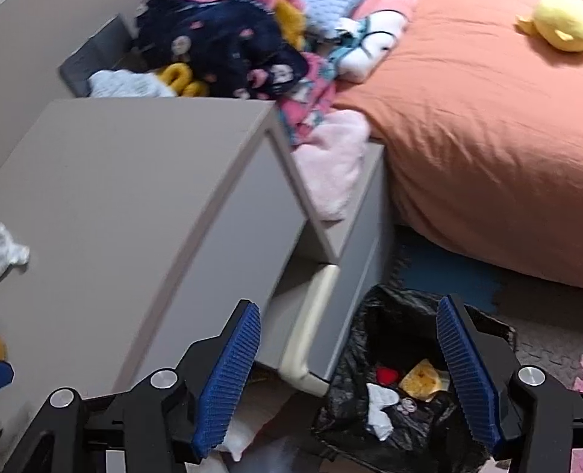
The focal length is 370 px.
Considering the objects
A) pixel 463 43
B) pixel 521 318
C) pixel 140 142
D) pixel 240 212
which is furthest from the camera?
pixel 521 318

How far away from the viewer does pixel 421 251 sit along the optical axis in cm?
98.9

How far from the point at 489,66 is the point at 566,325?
0.683 m

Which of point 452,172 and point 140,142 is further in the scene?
point 452,172

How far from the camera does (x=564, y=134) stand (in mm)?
533

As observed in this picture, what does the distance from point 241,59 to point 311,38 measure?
26.3 centimetres

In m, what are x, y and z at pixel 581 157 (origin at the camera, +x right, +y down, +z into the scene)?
(0.527, -0.141, 0.514)

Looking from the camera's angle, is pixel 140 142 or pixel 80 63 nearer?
pixel 140 142

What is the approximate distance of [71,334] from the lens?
26.2 centimetres

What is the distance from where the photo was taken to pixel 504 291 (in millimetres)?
852

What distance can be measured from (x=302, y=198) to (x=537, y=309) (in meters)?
0.756

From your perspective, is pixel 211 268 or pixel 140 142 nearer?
pixel 211 268

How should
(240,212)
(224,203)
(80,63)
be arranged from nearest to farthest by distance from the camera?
(224,203)
(240,212)
(80,63)

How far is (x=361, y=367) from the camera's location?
2.307 ft

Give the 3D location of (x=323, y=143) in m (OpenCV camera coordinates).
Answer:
(0.056, -0.166, 0.644)

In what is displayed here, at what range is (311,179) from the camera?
0.615 m

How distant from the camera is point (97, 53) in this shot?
58.4cm

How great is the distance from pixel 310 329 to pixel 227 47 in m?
0.440

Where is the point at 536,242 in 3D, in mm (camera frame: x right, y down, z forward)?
(533, 21, 682)

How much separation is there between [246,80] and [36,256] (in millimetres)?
393

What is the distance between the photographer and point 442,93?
0.649 metres

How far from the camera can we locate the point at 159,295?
258mm

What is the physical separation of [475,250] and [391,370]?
1.167ft
